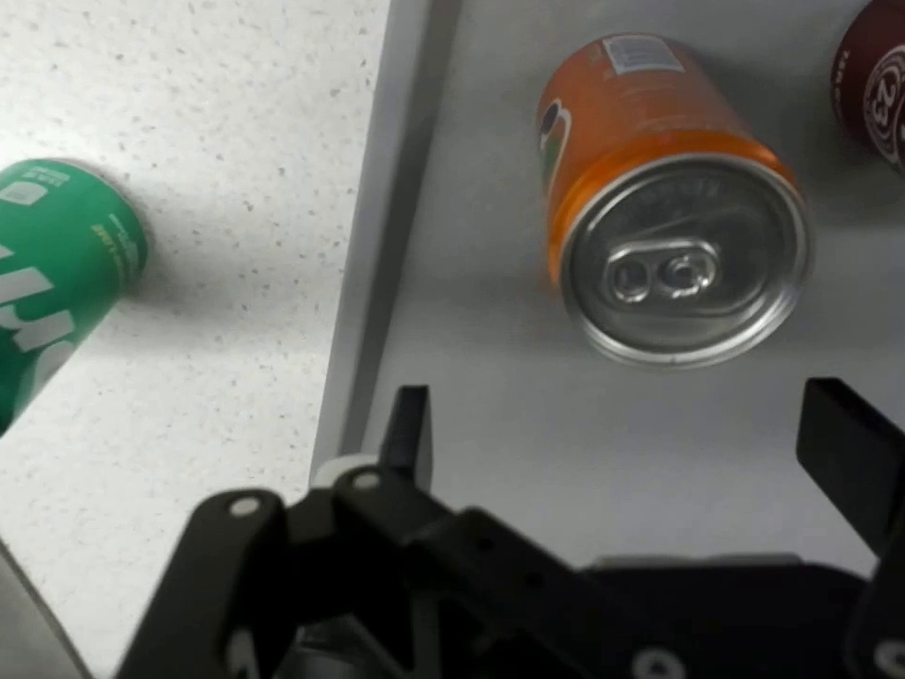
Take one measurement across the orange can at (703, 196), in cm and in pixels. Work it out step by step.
Actual size ≈ 5.1 cm
Edge pixels: (549, 209), (797, 189)
Size in pixels = √((797 − 549)² + (209 − 189)²) = 249 px
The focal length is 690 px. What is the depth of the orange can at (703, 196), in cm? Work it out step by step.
Depth = focal length × actual size / size in pixels = 690 × 5.1 / 249 = 14.1 cm
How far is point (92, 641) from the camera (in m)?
0.433
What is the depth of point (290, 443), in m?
0.329
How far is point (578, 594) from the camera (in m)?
0.079
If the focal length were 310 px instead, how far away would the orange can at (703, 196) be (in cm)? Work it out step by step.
Depth = focal length × actual size / size in pixels = 310 × 5.1 / 249 = 6.3 cm
